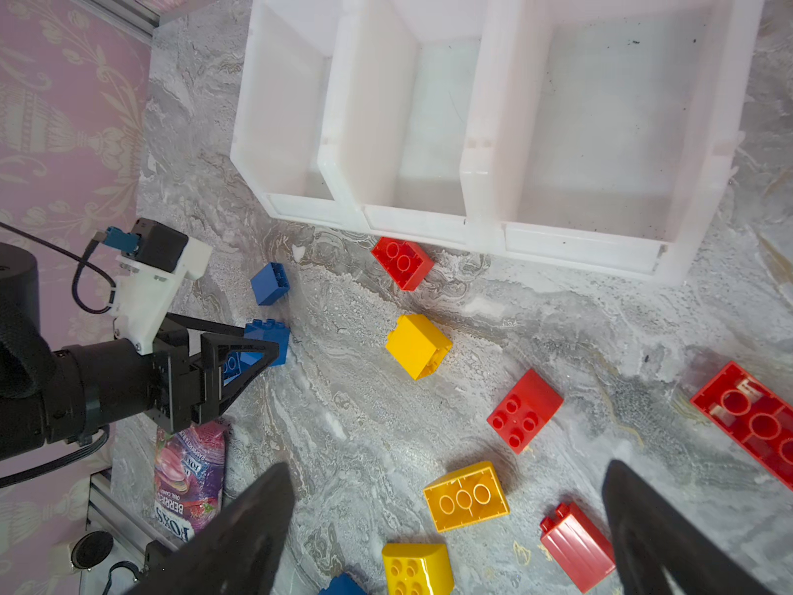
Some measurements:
Question: If the lens is focused on the red lego near (x=784, y=441), should I tell the photographer to turn the focus farther or nearer to sharpen the yellow brick near (x=417, y=565)?
Answer: farther

Question: From the viewpoint of someone facing the lens, which side is the yellow brick near (x=417, y=565) on when compared to the red lego near (x=784, y=441), right or left?
Answer: right

Question: Which horizontal direction in the image must a gripper holding the yellow lego near (x=466, y=501) go to deliver it to the red lego near (x=784, y=441), right or left?
Answer: right

Question: For an observer way out past the red lego near (x=784, y=441) and the yellow brick near (x=417, y=565), facing the camera, which would be the foreground object, the yellow brick near (x=417, y=565) or the red lego near (x=784, y=441)?
Answer: the yellow brick

